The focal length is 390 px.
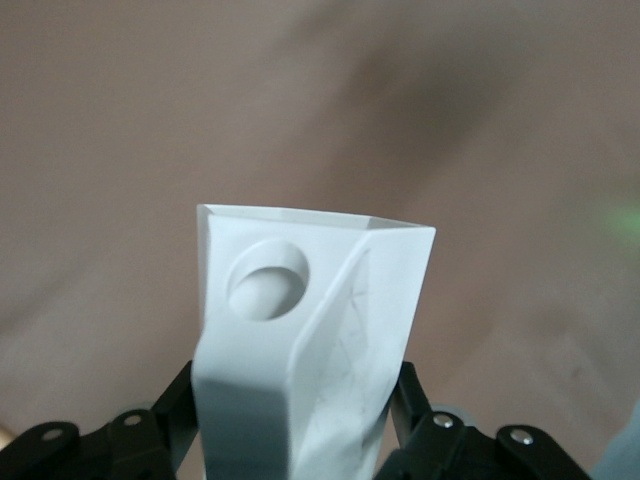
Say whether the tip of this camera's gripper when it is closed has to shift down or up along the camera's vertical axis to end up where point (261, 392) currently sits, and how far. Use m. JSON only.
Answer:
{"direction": "up", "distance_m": 0.023}

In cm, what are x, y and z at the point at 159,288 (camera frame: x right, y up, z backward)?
(-20.0, -5.4, -47.2)

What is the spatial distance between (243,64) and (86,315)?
1.161 feet

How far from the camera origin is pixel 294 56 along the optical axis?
0.48m

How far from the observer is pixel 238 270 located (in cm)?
11.9

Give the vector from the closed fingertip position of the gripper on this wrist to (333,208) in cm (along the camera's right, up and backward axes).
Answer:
(2.4, 11.0, -34.9)

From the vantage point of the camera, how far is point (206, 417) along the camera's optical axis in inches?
4.36

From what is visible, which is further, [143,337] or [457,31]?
[457,31]

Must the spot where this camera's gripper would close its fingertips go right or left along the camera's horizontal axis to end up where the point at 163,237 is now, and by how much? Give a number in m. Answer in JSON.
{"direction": "left", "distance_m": 0.183}

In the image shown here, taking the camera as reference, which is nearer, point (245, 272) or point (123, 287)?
point (245, 272)

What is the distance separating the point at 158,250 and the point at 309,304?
1.321 feet

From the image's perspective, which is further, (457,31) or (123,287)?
(457,31)

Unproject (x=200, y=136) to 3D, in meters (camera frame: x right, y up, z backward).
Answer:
(-0.147, 0.130, -0.464)

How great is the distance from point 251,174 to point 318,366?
1.293ft

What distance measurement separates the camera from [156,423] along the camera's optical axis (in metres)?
0.11

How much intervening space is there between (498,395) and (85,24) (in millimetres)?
750

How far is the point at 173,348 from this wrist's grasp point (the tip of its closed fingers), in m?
0.37

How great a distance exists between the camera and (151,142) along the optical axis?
45.2 cm

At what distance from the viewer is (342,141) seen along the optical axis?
1.662 feet

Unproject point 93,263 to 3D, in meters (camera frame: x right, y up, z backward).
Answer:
(-0.269, -0.023, -0.452)

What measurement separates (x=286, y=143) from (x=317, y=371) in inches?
16.05

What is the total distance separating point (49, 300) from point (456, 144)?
0.56 metres

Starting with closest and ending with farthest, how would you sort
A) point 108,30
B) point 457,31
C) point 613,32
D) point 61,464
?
point 61,464 → point 108,30 → point 457,31 → point 613,32

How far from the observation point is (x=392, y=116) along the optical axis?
51.9 centimetres

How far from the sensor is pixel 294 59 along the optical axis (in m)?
0.48

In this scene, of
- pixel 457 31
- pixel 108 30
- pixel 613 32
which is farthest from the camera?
pixel 613 32

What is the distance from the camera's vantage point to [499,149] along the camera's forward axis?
1.853 ft
